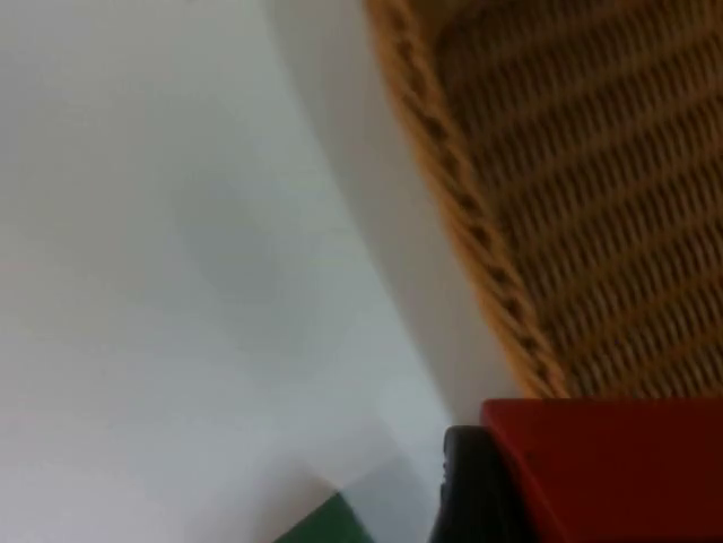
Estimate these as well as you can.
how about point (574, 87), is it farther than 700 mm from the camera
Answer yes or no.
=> No
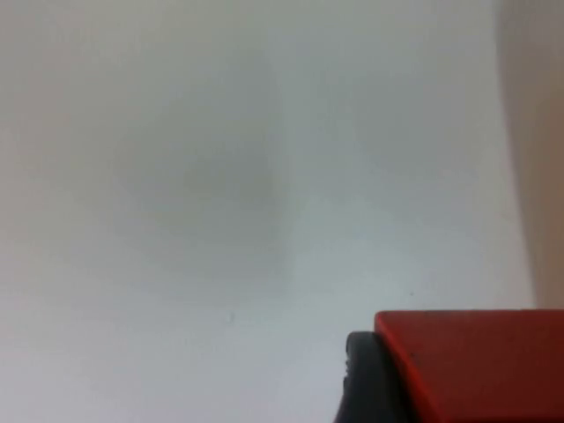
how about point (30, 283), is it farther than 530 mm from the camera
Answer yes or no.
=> No
